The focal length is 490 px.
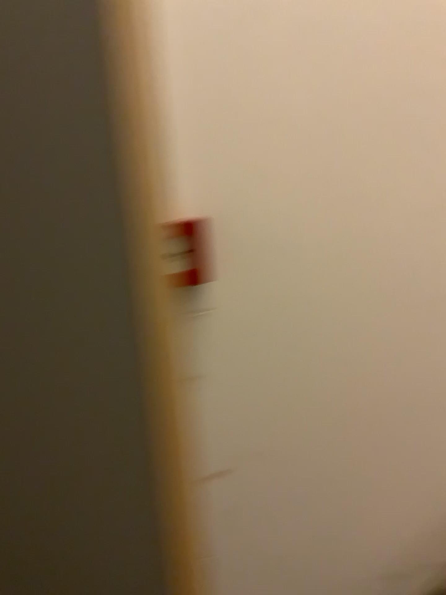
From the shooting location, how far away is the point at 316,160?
2.29 ft

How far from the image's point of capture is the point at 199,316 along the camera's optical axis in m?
0.70

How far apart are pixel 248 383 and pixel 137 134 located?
573 mm

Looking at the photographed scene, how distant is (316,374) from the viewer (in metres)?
0.75

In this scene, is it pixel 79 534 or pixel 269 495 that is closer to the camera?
pixel 79 534

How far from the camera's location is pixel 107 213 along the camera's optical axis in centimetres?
21

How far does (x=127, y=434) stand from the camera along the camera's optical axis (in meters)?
0.23

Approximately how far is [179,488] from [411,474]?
68 centimetres

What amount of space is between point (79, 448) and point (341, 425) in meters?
0.60

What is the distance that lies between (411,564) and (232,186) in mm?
691

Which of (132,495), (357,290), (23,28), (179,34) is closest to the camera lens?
(23,28)

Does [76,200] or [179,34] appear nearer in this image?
[76,200]

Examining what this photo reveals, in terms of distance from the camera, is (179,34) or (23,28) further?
(179,34)

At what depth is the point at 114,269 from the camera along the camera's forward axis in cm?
22

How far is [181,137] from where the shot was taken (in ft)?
2.20

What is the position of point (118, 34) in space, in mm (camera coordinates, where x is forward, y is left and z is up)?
(202, 42, 105)

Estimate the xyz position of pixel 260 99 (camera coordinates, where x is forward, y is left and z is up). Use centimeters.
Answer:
(67, -5, 26)

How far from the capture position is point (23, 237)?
22 centimetres

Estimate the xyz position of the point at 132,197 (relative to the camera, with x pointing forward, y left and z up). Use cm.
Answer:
(21, 4, 4)

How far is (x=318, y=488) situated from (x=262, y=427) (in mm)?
141

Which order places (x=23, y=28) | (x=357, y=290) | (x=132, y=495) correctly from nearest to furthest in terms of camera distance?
(x=23, y=28) → (x=132, y=495) → (x=357, y=290)

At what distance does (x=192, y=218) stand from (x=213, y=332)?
6.5 inches

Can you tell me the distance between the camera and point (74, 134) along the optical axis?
21 centimetres
